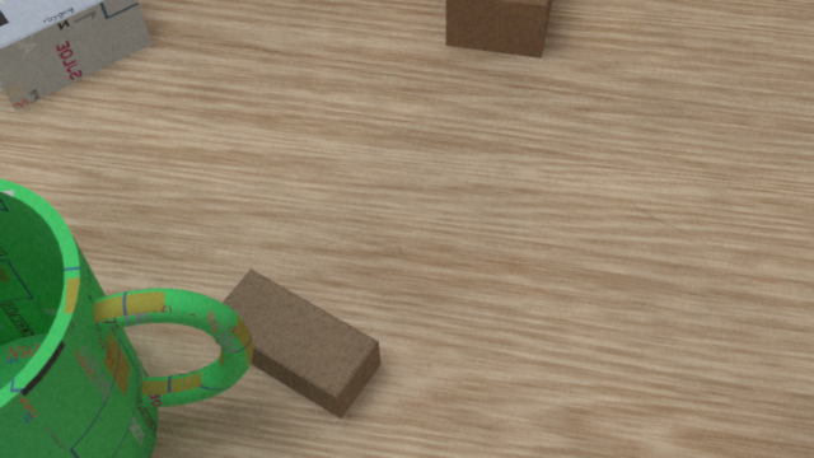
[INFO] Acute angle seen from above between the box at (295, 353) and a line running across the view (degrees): 33
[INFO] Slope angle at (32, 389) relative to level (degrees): 89
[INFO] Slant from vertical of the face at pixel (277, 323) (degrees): 90
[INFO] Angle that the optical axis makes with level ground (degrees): 56
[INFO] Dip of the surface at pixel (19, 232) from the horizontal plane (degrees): 90
